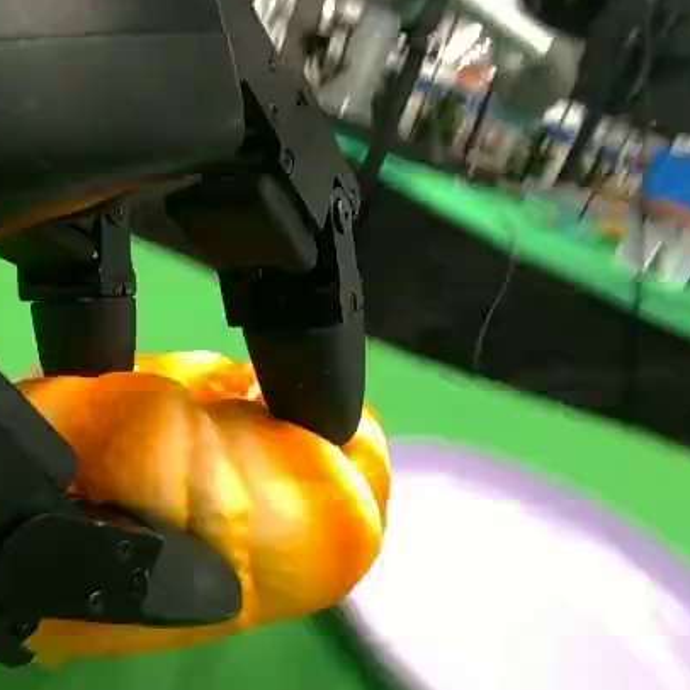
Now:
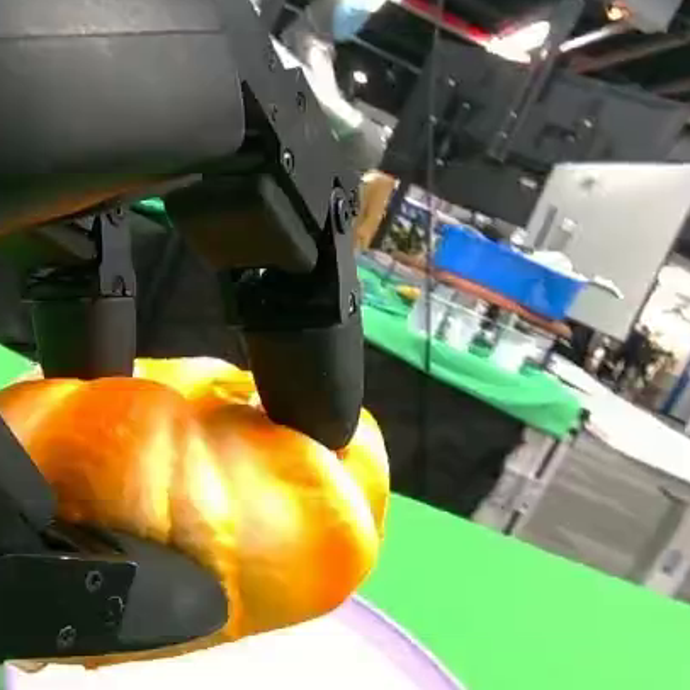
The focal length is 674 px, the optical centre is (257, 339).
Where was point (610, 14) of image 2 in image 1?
out of view
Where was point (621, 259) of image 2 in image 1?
out of view
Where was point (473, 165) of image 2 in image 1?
[682, 84]
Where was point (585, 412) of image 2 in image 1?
out of view
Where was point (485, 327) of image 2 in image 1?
out of view
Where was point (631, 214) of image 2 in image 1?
out of view
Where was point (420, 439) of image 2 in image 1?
[629, 382]
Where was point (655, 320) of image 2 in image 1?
out of view
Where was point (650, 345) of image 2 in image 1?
out of view
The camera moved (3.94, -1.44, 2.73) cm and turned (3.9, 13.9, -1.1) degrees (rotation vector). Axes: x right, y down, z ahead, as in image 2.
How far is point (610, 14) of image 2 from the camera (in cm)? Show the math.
In image 1: out of view, so can't triangulate
Depth ≈ 424.3 cm
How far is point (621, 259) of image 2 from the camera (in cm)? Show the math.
In image 1: out of view, so can't triangulate
Depth ≈ 133.0 cm
